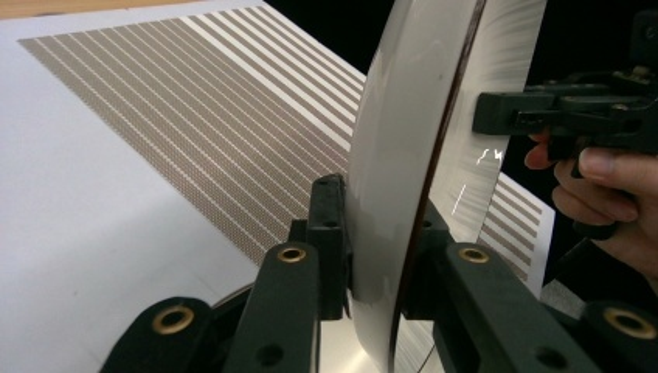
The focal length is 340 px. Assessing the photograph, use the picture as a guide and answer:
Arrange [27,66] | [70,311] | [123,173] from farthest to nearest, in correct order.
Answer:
[27,66], [123,173], [70,311]

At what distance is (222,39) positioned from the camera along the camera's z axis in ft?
1.232

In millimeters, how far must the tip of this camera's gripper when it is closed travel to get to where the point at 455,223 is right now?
122

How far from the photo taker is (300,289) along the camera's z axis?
61 mm

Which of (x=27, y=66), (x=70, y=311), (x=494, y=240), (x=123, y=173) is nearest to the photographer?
(x=70, y=311)

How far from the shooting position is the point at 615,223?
0.751ft

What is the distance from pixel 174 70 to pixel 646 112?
346 millimetres

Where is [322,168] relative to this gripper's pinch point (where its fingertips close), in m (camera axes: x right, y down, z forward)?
(-0.016, -0.022, 0.188)

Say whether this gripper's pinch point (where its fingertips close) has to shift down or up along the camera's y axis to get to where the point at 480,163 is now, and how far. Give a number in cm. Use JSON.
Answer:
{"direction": "up", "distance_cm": 2.1}

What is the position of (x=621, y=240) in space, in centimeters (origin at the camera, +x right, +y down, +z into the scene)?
(20.4, 3.8, 23.2)

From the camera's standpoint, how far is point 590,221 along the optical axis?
23.1 centimetres

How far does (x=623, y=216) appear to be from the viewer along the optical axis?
215 mm

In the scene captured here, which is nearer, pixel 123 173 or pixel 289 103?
pixel 123 173

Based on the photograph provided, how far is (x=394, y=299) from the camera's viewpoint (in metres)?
0.072

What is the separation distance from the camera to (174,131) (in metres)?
0.269

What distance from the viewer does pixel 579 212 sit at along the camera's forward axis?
0.232 meters

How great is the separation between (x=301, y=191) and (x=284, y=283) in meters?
0.214

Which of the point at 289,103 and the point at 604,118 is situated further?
the point at 289,103

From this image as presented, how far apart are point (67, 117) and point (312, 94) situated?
221 mm

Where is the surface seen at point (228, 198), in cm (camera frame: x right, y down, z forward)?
(-7.2, 0.9, 24.7)

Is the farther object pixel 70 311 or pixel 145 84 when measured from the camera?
pixel 145 84

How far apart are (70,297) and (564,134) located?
0.285 meters

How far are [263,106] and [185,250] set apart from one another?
16.7cm

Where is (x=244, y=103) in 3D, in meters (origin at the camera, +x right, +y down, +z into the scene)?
(-0.079, -0.078, 0.319)

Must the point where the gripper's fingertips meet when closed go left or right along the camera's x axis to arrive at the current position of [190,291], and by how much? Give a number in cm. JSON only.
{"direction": "left", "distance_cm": 9.1}

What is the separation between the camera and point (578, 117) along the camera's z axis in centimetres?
18.0

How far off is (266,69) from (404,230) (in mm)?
341
